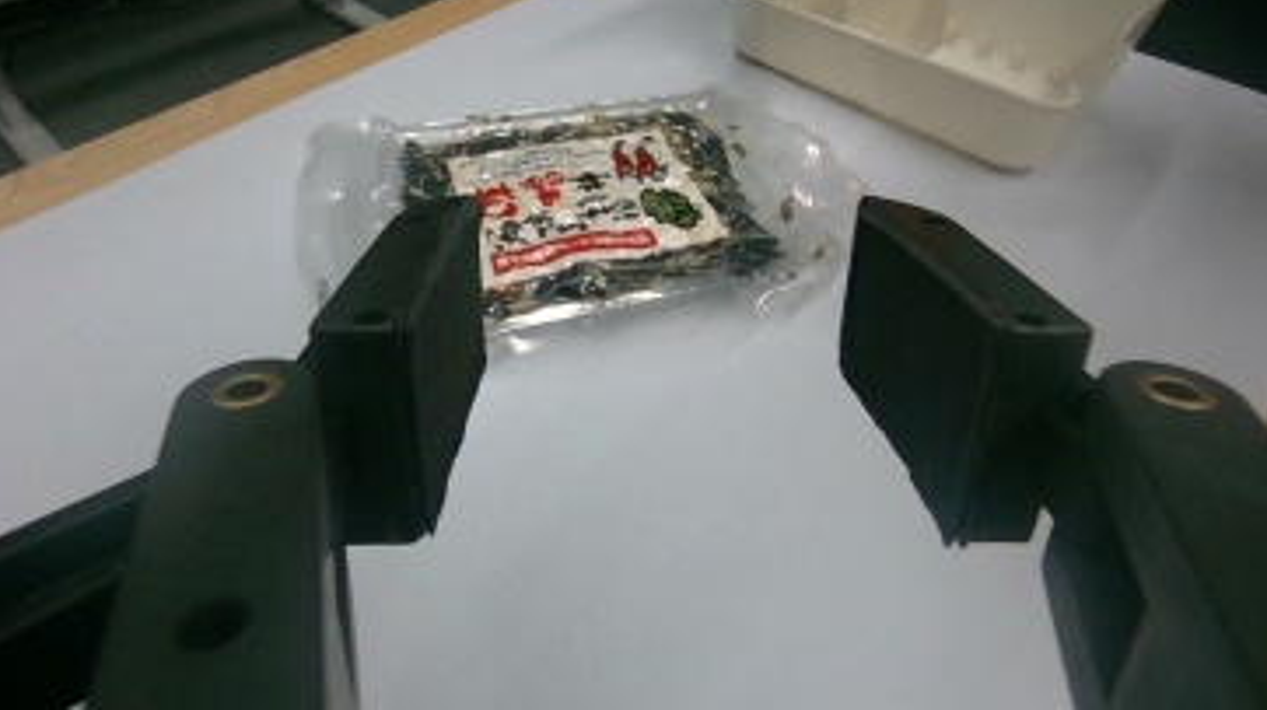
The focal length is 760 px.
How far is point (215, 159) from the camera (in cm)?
41.4
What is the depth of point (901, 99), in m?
0.45
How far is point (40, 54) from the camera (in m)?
1.70
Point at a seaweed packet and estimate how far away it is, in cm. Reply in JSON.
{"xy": [659, 197], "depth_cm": 38.2}
